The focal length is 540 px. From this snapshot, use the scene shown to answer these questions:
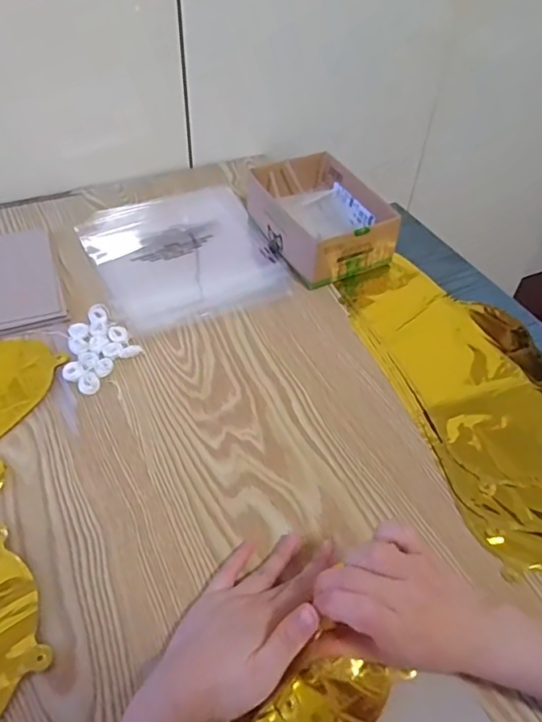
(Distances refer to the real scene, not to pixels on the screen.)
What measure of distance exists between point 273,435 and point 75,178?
0.582m

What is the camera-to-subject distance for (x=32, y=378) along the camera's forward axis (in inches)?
21.49

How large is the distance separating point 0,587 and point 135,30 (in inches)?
27.23

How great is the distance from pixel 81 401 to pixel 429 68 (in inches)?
34.29

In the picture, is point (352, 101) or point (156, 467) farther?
point (352, 101)

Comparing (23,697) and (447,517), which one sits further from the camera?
(447,517)

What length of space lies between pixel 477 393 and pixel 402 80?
2.388 ft

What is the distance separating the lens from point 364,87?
106.6 cm

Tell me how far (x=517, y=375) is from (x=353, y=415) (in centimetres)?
19.7

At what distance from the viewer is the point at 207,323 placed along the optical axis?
0.623 m

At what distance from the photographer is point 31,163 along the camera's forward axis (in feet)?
2.688

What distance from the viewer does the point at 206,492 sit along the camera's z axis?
476 mm

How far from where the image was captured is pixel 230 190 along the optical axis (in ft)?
2.641

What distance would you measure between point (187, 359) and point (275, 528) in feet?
0.696

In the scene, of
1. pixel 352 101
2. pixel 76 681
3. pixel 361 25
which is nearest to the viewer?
pixel 76 681

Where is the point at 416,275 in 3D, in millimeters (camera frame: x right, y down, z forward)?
(188, -110, 700)

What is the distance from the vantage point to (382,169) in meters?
1.170

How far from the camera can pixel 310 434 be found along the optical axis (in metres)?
0.522

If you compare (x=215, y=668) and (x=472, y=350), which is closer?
(x=215, y=668)

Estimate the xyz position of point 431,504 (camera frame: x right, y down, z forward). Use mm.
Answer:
(141, 126, 477)

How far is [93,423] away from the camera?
1.705ft

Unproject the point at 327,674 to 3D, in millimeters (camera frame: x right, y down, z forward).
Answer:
(38, 216, 373)

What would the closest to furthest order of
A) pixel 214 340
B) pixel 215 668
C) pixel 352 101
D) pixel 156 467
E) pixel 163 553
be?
1. pixel 215 668
2. pixel 163 553
3. pixel 156 467
4. pixel 214 340
5. pixel 352 101
